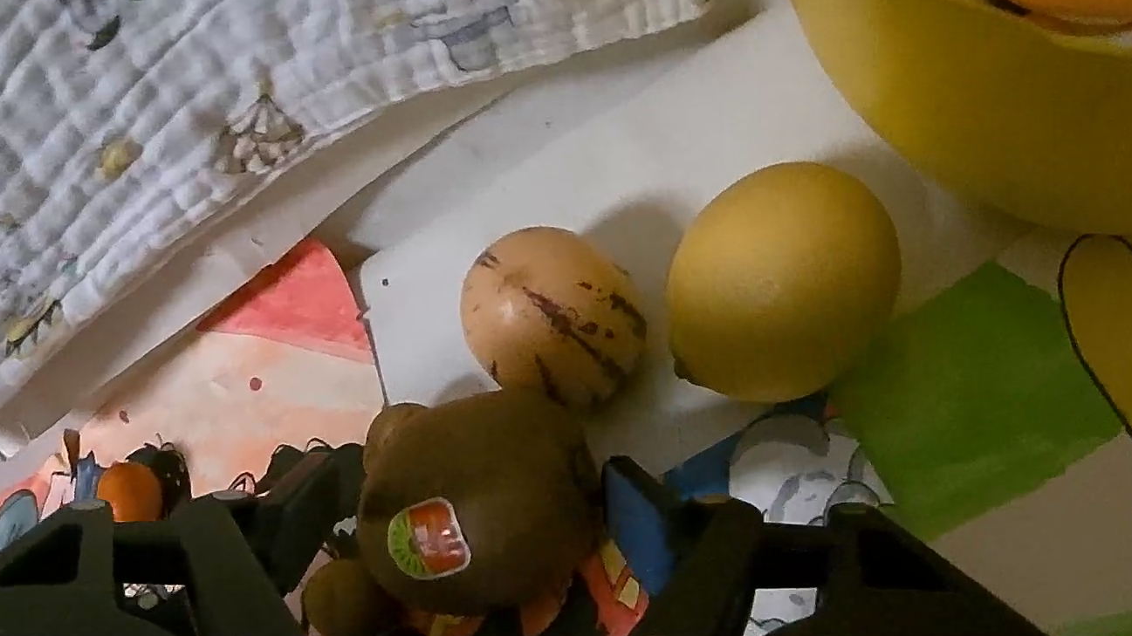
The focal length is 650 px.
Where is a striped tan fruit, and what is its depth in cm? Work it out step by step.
Pixel: (552, 317)
Edge pixels: (475, 259), (628, 381)
Apparent size = sqrt((628 - 475)^2 + (381 - 259)^2) = 196 px
Physical size: about 5.3 cm
Distance = focal length * physical size / apparent size = 650 * 5.3 / 196 = 17.6 cm
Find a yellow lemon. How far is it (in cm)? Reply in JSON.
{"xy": [783, 279], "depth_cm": 12.9}
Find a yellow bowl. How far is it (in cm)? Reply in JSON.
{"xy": [967, 102], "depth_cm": 10.2}
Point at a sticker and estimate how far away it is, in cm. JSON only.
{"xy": [430, 539], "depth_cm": 14.1}
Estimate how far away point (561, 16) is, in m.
0.19
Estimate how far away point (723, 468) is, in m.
0.16
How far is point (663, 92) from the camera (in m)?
0.23
